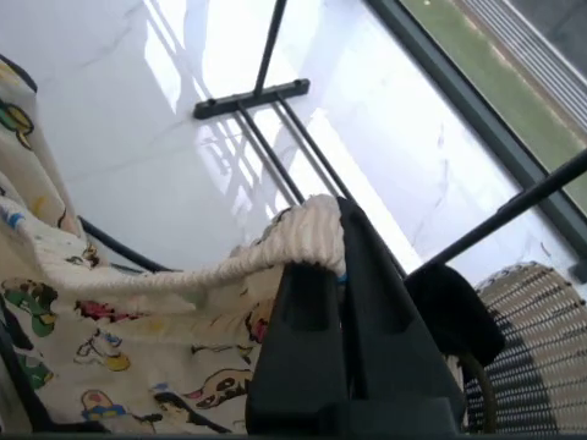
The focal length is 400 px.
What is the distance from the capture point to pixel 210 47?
4.250 ft

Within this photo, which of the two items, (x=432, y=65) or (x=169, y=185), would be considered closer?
(x=169, y=185)

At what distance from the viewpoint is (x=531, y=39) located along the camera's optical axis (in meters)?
1.261

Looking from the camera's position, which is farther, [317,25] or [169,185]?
[317,25]

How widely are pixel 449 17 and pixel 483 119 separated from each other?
0.410 meters

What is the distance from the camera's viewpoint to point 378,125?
1316 mm

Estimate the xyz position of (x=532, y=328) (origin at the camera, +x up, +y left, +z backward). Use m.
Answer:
(-0.205, -0.451, -0.740)

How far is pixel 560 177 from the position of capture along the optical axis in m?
0.603

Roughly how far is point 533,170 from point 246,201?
999mm

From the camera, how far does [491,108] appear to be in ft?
4.682

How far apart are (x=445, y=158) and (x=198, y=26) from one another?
3.089 feet

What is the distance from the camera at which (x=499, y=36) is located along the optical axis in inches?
52.57

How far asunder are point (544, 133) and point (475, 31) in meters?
0.440

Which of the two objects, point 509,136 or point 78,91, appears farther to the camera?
point 509,136

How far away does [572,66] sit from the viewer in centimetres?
119.2

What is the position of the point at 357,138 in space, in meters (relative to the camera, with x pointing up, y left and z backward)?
(0.261, -0.203, -1.268)

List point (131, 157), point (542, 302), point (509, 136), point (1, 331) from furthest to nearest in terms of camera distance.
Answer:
1. point (509, 136)
2. point (131, 157)
3. point (542, 302)
4. point (1, 331)

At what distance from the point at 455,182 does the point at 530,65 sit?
46.5 centimetres

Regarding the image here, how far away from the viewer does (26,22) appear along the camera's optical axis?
1079 mm

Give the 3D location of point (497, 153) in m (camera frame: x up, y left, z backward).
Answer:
(0.235, -0.716, -1.385)

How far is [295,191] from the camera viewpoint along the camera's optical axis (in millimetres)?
1108

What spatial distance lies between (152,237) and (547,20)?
1.329m

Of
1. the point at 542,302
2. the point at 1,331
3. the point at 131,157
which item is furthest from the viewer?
the point at 131,157
